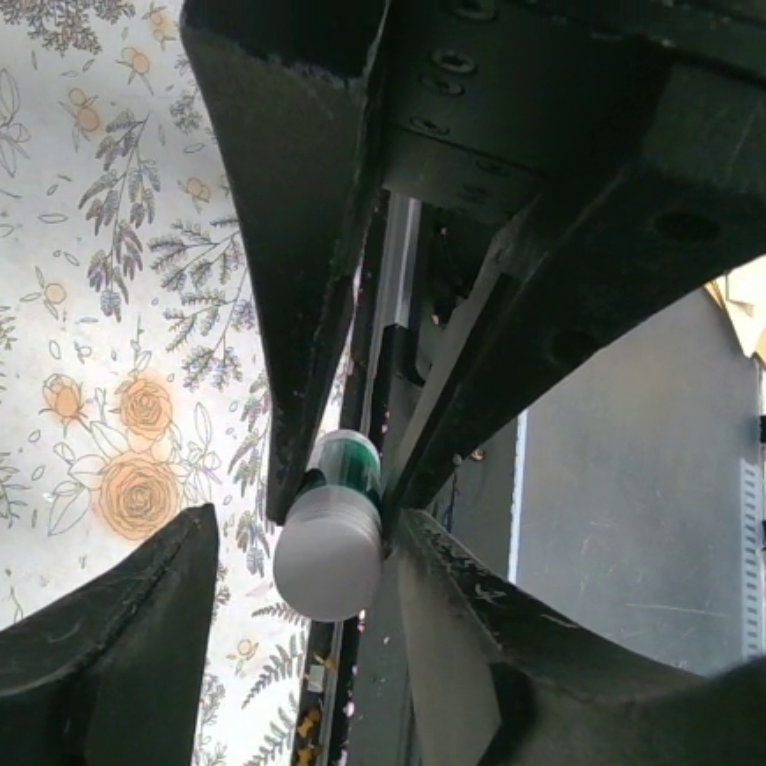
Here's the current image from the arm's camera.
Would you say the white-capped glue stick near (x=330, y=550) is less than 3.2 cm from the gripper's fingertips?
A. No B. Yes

B.

